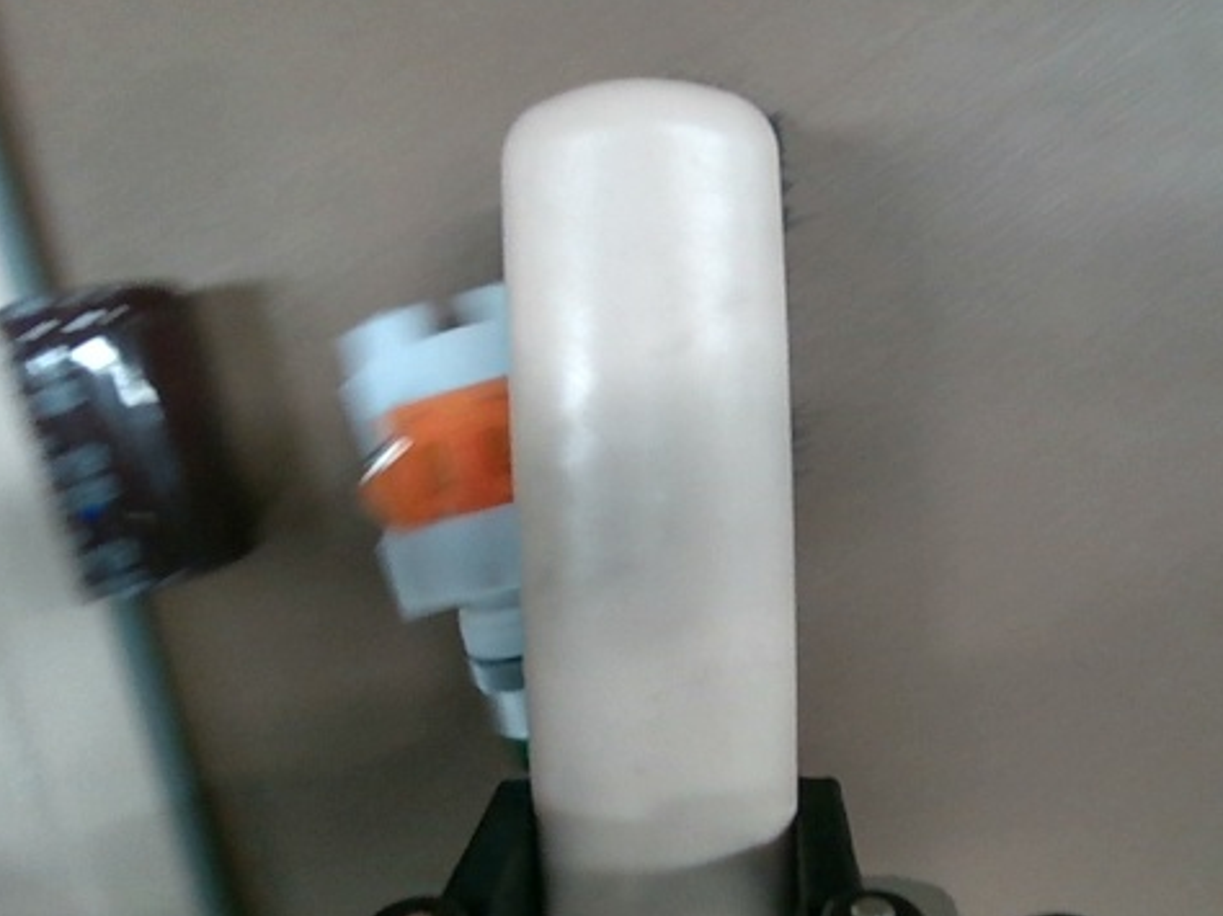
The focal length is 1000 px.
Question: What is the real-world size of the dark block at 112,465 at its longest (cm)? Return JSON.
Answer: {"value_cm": 5.0}

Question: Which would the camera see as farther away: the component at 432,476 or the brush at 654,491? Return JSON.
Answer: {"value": "component"}

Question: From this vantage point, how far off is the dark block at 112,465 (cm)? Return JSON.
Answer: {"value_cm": 16.7}

